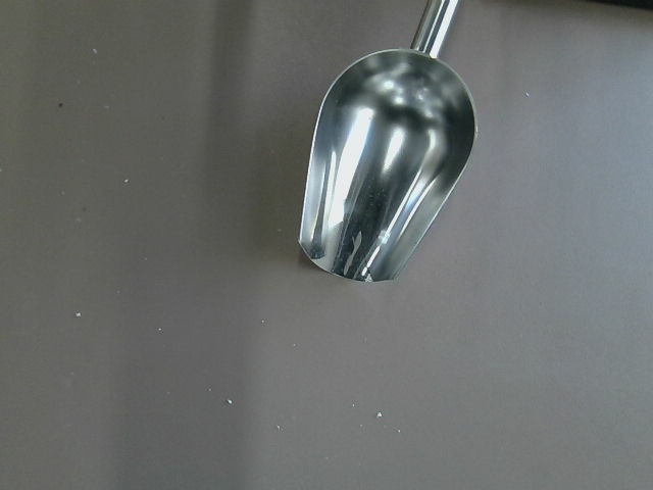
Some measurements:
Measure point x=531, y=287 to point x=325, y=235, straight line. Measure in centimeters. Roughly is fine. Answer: I'd say 15 cm.
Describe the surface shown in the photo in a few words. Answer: A plain grey-brown surface with scattered crumbs.
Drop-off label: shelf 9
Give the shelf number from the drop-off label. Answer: The drop-off label says shelf 9.
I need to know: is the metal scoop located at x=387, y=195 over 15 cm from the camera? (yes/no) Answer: Yes
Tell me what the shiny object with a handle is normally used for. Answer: It is normally used for scooping up and transferring loose dry goods such as flour, grain or ice.
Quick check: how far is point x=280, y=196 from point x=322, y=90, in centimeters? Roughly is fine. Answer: Estimated: 8 cm.
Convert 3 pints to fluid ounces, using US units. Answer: 3 US pints is 48 US fluid ounces.
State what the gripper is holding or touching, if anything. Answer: No gripper can be clearly seen in the photo, so it isn't visibly holding or touching anything.
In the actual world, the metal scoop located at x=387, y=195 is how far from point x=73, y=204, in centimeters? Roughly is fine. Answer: About 21 cm.
